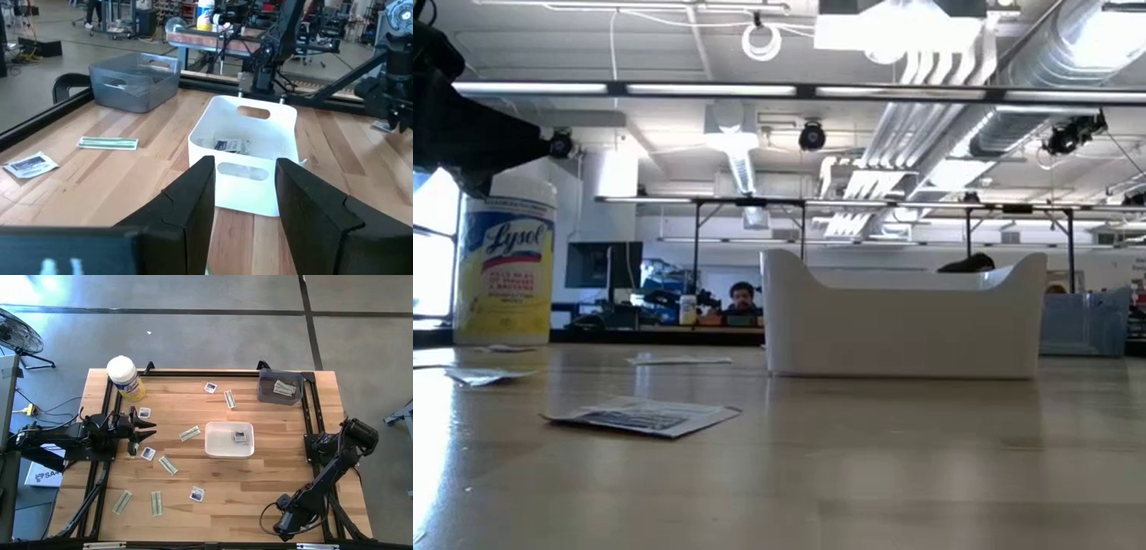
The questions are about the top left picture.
Query: Is the tray near <245, 141> within a radius of 90 cm around the gripper fingertips? True or false?
Result: True.
